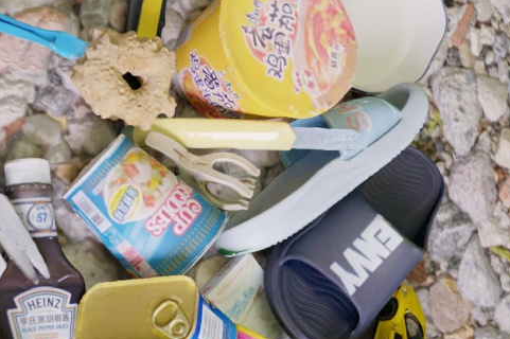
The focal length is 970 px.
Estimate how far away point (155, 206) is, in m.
0.736
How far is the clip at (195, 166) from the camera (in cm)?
81.6
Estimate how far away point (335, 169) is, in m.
0.836
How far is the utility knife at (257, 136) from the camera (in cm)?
81.8
